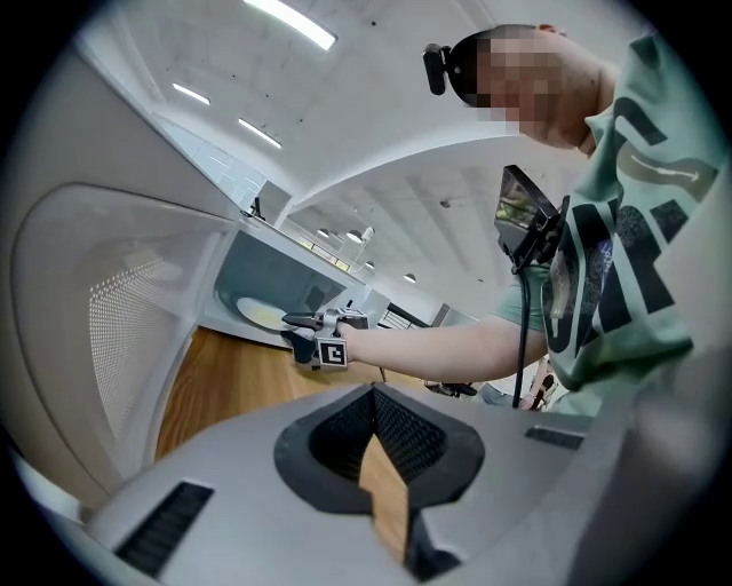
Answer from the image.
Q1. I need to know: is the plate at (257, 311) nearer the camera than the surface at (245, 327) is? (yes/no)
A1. No

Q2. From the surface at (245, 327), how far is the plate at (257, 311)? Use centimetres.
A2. 7.5

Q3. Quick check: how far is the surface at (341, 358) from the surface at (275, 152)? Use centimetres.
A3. 574.7

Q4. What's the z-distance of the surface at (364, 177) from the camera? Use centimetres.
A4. 181.3

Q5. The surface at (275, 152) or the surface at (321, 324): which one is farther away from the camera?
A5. surface at (275, 152)

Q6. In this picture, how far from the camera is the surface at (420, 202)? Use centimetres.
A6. 392.5

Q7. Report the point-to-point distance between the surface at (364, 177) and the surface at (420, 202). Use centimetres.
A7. 268.1

